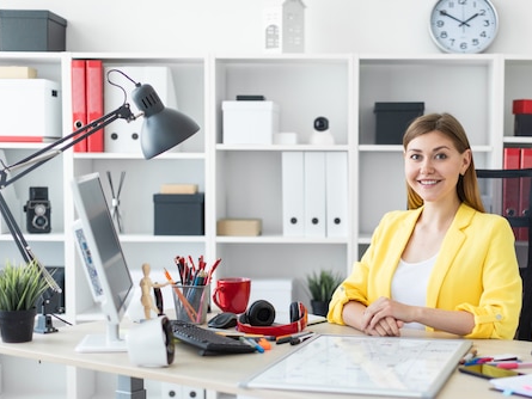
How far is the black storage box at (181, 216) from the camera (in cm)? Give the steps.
Edge pixels: (153, 214), (204, 214)
Actual size ≈ 23.1 cm
Apparent size = 204 − 153 = 51 px
Focal length ≈ 800 px
Depth = focal length × actual size ÷ apparent size = 800 × 23.1 ÷ 51 = 362.4 cm
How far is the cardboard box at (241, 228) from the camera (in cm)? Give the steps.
Edge pixels: (216, 227), (262, 228)
Actual size ≈ 20.8 cm
Apparent size = √((262 − 216)² + (228 − 227)²) = 46 px
Depth = focal length × actual size ÷ apparent size = 800 × 20.8 ÷ 46 = 361.7 cm
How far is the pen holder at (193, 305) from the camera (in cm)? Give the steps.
Edge pixels: (190, 285), (190, 323)
Actual size ≈ 10.6 cm
Apparent size = 323 − 285 = 38 px
Depth = focal length × actual size ÷ apparent size = 800 × 10.6 ÷ 38 = 223.2 cm
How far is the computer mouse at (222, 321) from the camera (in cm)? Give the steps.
Edge pixels: (208, 322), (236, 322)
Actual size ≈ 7.8 cm
Apparent size = 236 − 208 = 28 px
Depth = focal length × actual size ÷ apparent size = 800 × 7.8 ÷ 28 = 222.9 cm
